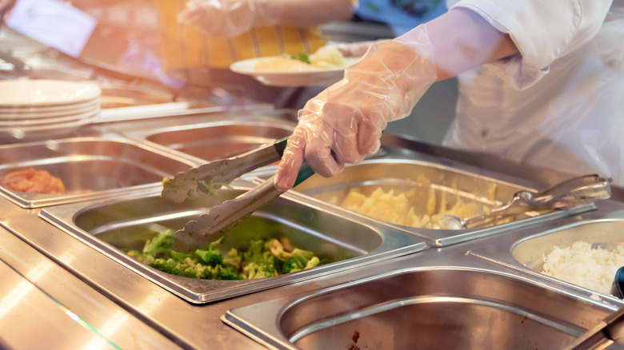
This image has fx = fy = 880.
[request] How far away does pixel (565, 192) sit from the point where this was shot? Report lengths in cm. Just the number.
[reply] 100.8
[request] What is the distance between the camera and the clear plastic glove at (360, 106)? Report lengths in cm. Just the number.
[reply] 87.3
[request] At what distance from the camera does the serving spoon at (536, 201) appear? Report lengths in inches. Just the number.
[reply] 39.7
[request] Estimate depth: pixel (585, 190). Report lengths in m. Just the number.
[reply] 0.997
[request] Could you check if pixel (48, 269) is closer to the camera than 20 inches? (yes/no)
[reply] No
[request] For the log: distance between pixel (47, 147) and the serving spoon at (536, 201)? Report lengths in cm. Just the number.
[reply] 65.6
